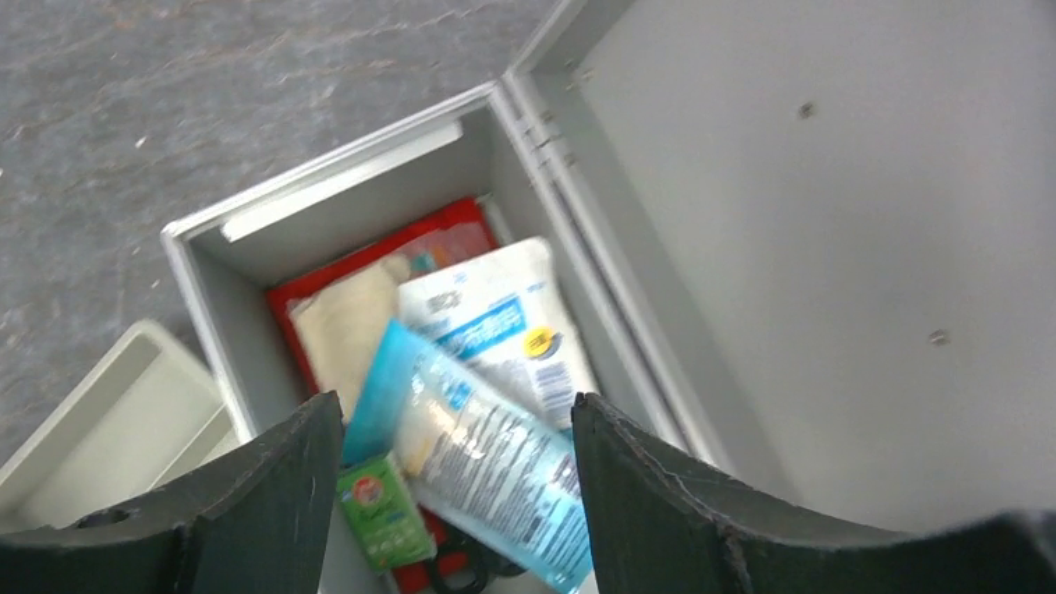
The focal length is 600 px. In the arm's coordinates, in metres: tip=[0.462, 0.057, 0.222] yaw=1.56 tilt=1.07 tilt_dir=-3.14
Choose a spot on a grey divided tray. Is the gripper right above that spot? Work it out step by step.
Grey divided tray: pixel (771, 161)
Going straight down, the gripper lands at: (468, 424)
Gap right in the picture ≈ 0.111 m
Gap up in the picture ≈ 0.090 m
Picture right, in the arm's axes = (cos(yaw), sin(yaw)) = (cos(1.56), sin(1.56)) = (0.011, 1.000)
Picture up, in the arm's axes = (-sin(yaw), cos(yaw)) = (-1.000, 0.011)
Move = gap right * picture right + gap up * picture up = 0.111 * (0.011, 1.000) + 0.090 * (-1.000, 0.011) = (-0.089, 0.112) m
New position = tip + move = (0.462, 0.057) + (-0.089, 0.112) = (0.373, 0.169) m
Length of the move = sqrt((-0.089)^2 + 0.112^2) = 0.143 m
Lined up (within 0.02 m)? 0.143 >= 0.02, so no
